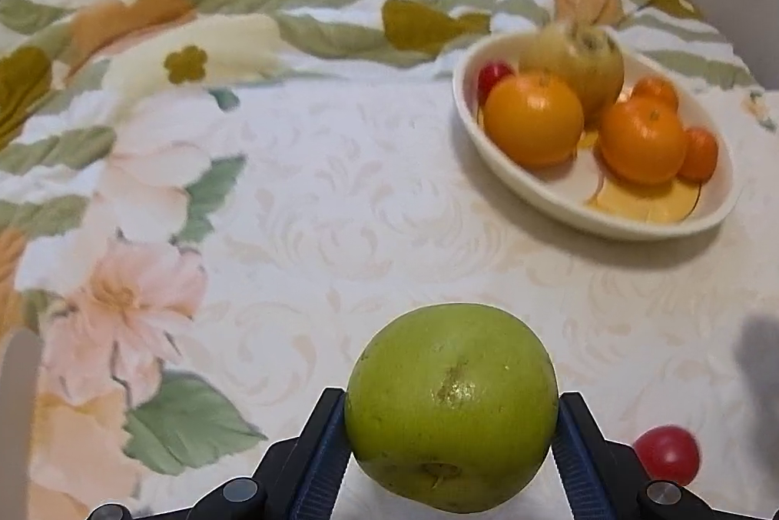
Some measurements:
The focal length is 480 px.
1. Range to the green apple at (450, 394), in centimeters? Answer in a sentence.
Measured from the camera, the green apple at (450, 394) is 9.6 centimeters away.
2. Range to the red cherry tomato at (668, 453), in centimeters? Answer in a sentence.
Measured from the camera, the red cherry tomato at (668, 453) is 17.9 centimeters away.
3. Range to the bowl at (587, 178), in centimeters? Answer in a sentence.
Measured from the camera, the bowl at (587, 178) is 28.3 centimeters away.
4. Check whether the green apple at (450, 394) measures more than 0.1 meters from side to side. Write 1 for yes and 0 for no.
0
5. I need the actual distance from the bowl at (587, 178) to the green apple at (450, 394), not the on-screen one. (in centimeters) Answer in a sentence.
Taking depth into account, the bowl at (587, 178) and the green apple at (450, 394) are 22.2 centimeters apart.
